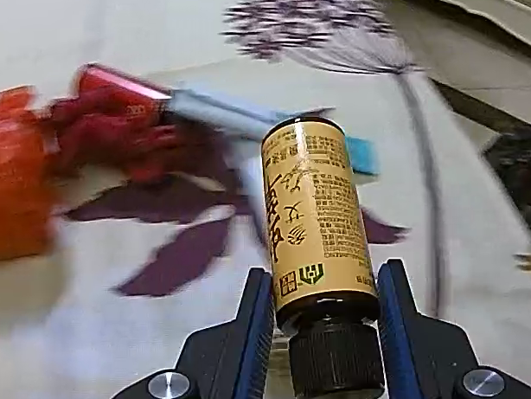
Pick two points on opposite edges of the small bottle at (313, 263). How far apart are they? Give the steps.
Real size ≈ 2.2 cm
Opposite edges: (272, 268), (369, 257)
Apparent size = sqrt((369 - 272)^2 + (268 - 257)^2) = 98 px
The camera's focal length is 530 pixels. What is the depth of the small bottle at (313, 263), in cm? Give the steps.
Depth = focal length * real size / apparent size = 530 * 2.2 / 98 = 11.9 cm
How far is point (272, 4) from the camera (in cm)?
33.9
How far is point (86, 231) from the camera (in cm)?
19.5
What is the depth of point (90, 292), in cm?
17.6
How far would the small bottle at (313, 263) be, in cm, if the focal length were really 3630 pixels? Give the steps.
Depth = focal length * real size / apparent size = 3630 * 2.2 / 98 = 81.5 cm
